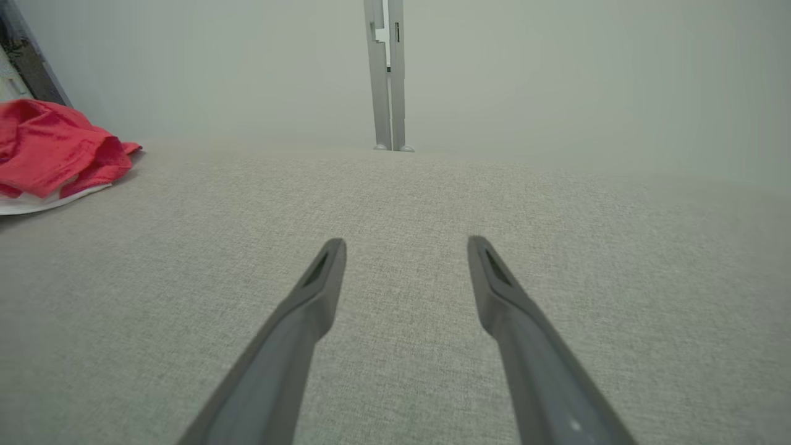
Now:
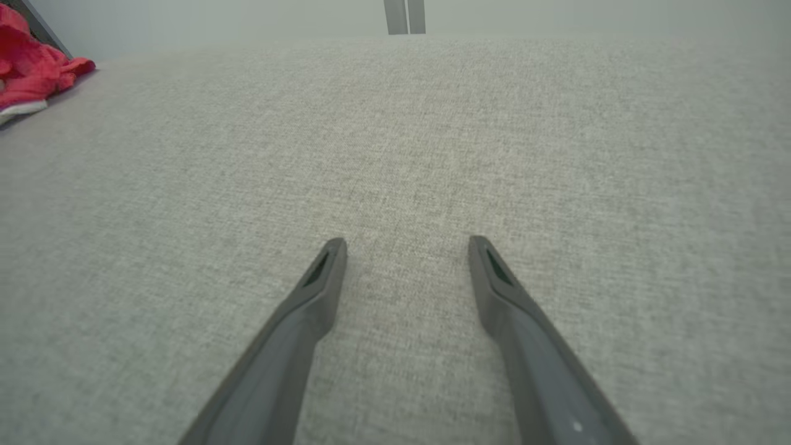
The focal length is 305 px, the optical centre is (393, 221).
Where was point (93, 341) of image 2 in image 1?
[236, 349]
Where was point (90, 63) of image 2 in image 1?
[139, 147]
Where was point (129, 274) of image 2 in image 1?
[250, 311]
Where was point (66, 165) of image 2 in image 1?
[164, 237]
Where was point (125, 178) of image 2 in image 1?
[224, 251]
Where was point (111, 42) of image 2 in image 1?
[124, 115]
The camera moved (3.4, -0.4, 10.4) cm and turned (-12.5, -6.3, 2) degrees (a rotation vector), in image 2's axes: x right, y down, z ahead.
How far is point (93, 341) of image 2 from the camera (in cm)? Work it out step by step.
Match in image 1: (236, 349)
Lens distortion: too large to triangulate
Depth by eye ≈ 10.4 cm
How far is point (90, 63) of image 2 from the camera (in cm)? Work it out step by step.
Match in image 1: (139, 147)
Lens distortion: too large to triangulate
Depth by eye ≈ 35.4 cm
